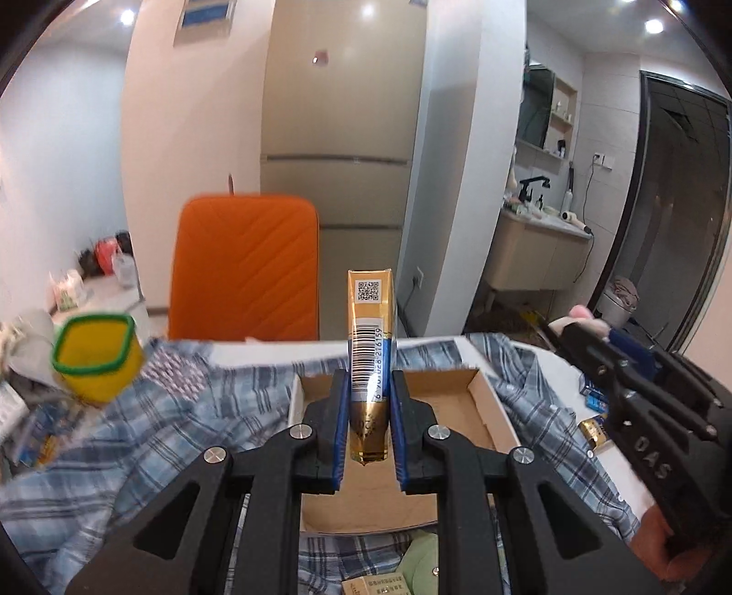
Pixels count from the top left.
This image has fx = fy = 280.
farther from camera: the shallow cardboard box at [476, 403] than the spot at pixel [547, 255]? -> no
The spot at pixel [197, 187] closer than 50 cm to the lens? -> no
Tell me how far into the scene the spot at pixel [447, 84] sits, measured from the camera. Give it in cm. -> 97.0 cm
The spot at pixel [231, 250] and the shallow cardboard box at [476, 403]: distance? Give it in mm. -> 529 mm
